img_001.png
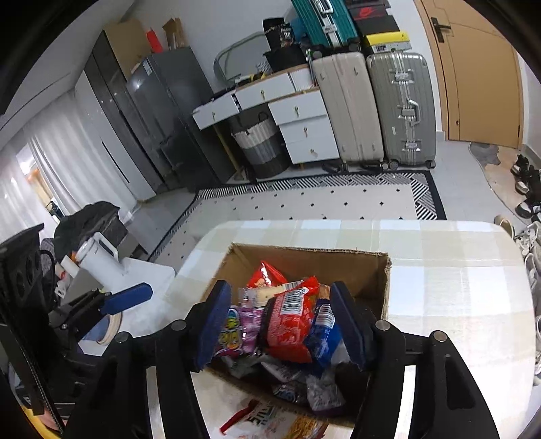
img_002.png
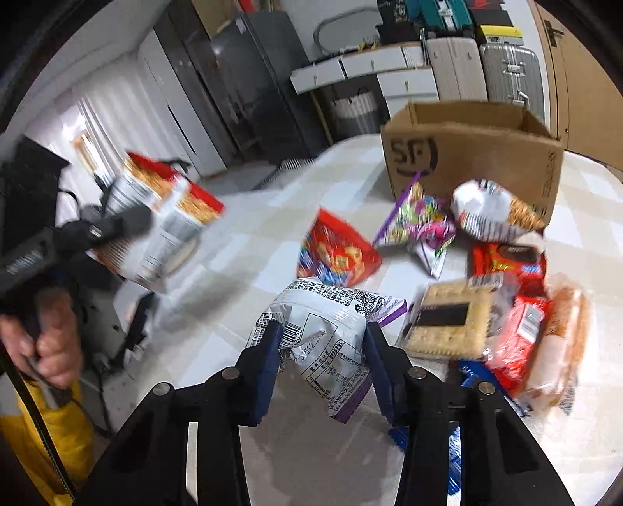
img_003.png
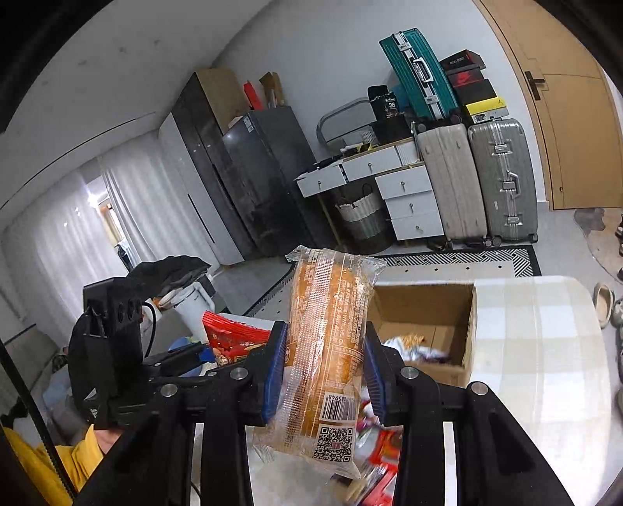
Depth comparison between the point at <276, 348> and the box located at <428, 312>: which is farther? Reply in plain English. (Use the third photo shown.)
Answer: In terms of distance to the camera, between the point at <276, 348> and the box located at <428, 312> the larger belongs to the box located at <428, 312>.
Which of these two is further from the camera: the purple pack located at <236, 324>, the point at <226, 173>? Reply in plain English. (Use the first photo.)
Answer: Of the two, the purple pack located at <236, 324> and the point at <226, 173>, the farther is the point at <226, 173>.
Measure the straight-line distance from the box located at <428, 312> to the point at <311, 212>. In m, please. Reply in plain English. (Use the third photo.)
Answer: Taking depth into account, the box located at <428, 312> and the point at <311, 212> are 1.71 metres apart.
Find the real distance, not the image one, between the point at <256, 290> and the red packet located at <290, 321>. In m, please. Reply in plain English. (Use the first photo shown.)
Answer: Measured point to point, the point at <256, 290> and the red packet located at <290, 321> are 0.08 metres apart.
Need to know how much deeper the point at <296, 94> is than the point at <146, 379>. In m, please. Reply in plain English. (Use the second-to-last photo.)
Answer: The difference in camera distance, the point at <296, 94> minus the point at <146, 379>, is 1.25 metres.
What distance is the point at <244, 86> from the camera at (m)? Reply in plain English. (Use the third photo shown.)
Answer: The estimated depth of the point at <244, 86> from the camera is 1.69 metres.
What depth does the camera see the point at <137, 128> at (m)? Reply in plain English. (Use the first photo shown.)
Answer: The distance between the lens and the point at <137, 128> is 1.61 metres.
